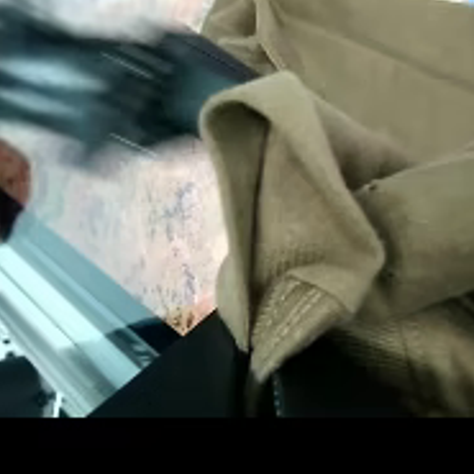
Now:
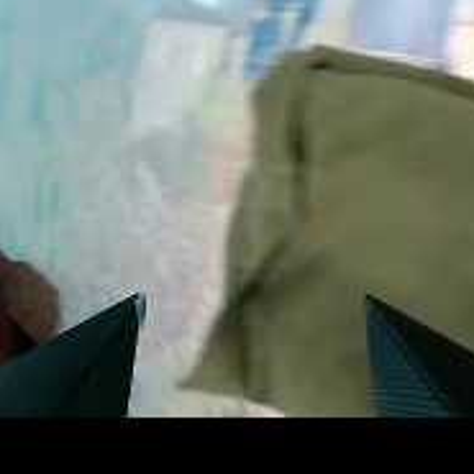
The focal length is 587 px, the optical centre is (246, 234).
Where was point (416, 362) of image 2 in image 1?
on the gripper
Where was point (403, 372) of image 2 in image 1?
on the gripper
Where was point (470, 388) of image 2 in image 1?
on the gripper
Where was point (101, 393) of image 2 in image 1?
on the gripper
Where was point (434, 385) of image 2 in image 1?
on the gripper
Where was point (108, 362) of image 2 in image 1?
on the gripper
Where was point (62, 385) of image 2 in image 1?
on the gripper
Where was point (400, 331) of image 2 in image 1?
on the gripper
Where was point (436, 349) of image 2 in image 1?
on the gripper
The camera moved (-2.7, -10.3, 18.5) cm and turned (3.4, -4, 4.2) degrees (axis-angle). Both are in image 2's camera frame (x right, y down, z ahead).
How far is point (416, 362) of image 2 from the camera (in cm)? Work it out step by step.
Match in image 1: it moves with the camera, so can't triangulate
Depth by eye ≈ 15.1 cm
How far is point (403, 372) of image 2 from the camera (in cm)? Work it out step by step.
Match in image 1: it moves with the camera, so can't triangulate
Depth by eye ≈ 16.0 cm
